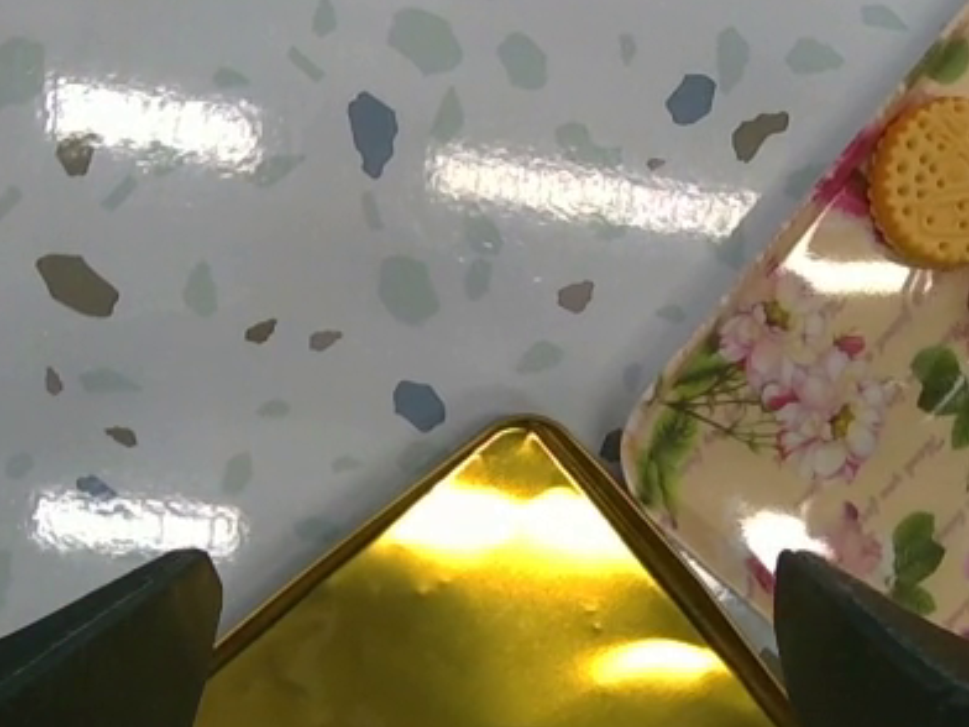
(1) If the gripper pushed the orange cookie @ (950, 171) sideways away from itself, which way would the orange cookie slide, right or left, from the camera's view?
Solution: right
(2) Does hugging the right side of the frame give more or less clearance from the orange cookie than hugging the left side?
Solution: less
